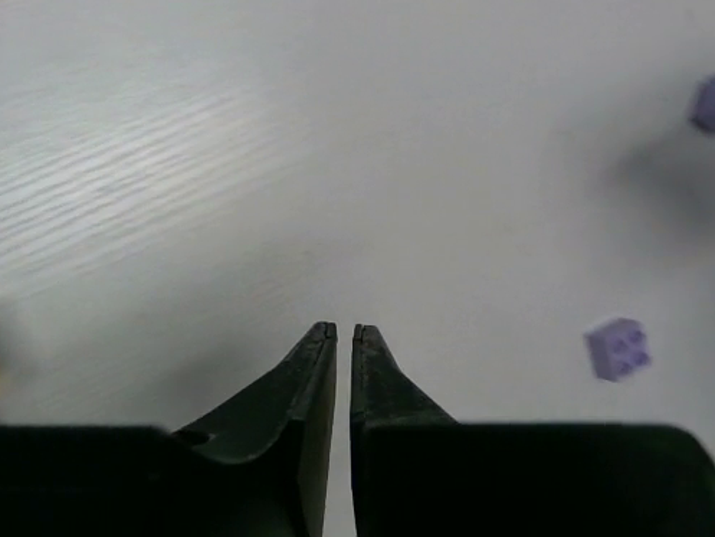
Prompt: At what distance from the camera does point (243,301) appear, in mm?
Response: Looks like 292 millimetres.

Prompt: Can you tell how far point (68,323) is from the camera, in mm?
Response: Roughly 263 millimetres.

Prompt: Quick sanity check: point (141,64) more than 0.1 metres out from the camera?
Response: yes

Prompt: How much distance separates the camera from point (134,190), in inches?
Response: The camera is 10.7 inches from point (134,190).

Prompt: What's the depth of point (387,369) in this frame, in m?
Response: The depth is 0.108 metres.

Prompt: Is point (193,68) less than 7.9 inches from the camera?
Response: no

